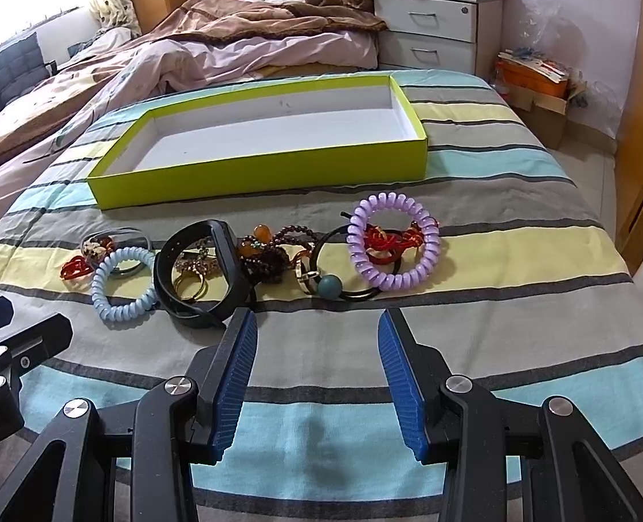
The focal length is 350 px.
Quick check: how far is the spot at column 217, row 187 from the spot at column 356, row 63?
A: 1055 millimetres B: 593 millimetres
A
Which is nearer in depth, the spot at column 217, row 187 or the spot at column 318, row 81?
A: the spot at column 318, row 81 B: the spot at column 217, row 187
B
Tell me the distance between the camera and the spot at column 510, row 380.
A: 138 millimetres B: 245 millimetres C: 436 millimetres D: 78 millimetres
A
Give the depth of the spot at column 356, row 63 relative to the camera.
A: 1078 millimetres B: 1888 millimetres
A
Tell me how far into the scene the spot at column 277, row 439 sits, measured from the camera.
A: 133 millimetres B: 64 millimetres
A
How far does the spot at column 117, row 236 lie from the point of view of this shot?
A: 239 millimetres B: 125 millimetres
A
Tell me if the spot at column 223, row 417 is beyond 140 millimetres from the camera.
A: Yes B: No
B
